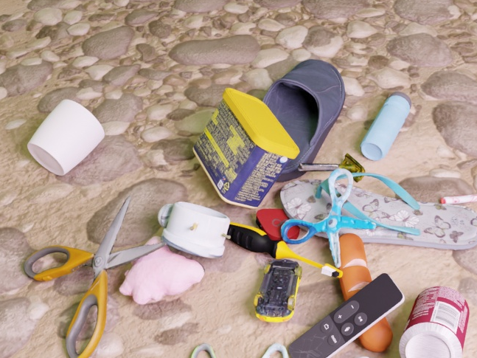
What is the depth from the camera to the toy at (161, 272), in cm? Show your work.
Opposite edges: (123, 295), (195, 260)
Real size parallel to the image plane ≈ 10.0 cm
Size in pixels = √((195 − 123)² + (295 − 260)²) = 80 px
Focal length ≈ 680 px
Depth = focal length × real size / size in pixels = 680 × 10.0 / 80 = 85.0 cm
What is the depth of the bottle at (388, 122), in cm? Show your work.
Opposite edges: (404, 94), (368, 159)
Real size parallel to the image plane ≈ 10.9 cm
Size in pixels = √((404 − 368)² + (159 − 94)²) = 74 px
Depth = focal length × real size / size in pixels = 680 × 10.9 / 74 = 100.2 cm
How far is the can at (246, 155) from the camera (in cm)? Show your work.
Opposite edges: (271, 110), (212, 186)
Real size parallel to the image plane ≈ 13.2 cm
Size in pixels = √((271 − 212)² + (186 − 110)²) = 96 px
Depth = focal length × real size / size in pixels = 680 × 13.2 / 96 = 93.5 cm
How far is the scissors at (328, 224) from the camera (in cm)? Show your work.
Opposite edges: (352, 173), (286, 242)
Real size parallel to the image plane ≈ 11.9 cm
Size in pixels = √((352 − 286)² + (242 − 173)²) = 95 px
Depth = focal length × real size / size in pixels = 680 × 11.9 / 95 = 85.2 cm
